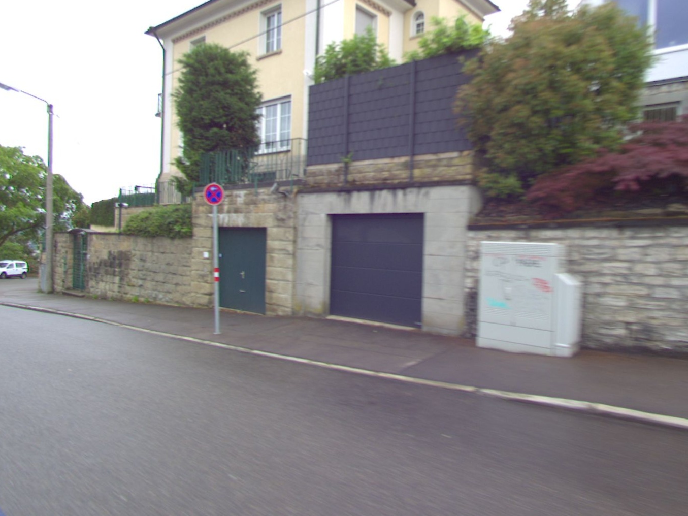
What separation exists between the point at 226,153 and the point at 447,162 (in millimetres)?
8639

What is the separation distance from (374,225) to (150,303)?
8.96 metres

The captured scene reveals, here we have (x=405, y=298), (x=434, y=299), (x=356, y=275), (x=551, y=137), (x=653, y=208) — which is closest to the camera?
(x=653, y=208)

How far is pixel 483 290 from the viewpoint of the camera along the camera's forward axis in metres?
8.57

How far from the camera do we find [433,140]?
9.52m

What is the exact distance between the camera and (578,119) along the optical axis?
7681 mm

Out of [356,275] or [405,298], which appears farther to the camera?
[356,275]

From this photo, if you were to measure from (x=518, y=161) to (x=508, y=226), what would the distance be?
110 centimetres

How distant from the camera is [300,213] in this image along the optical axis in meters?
11.6

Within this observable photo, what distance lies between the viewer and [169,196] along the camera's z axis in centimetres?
2489

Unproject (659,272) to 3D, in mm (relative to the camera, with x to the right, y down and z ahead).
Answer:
(4371, 194, 6798)

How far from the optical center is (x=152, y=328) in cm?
1140

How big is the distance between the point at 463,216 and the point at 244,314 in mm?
6290

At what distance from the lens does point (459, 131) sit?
9179 millimetres

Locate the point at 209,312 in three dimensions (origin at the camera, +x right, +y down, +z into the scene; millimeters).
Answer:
(-3476, 1361, 13409)

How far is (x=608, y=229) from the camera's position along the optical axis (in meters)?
7.24

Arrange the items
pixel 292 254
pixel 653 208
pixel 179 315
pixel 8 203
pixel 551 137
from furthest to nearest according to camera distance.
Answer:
pixel 8 203
pixel 179 315
pixel 292 254
pixel 551 137
pixel 653 208

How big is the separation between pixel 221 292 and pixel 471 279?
7.77m

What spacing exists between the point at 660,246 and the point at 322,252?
655 centimetres

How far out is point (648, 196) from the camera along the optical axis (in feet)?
23.7

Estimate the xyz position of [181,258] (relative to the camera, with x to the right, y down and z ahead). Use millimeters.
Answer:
(-4733, 10, 15061)

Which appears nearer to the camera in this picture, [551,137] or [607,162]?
[607,162]

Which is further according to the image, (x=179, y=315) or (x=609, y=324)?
(x=179, y=315)
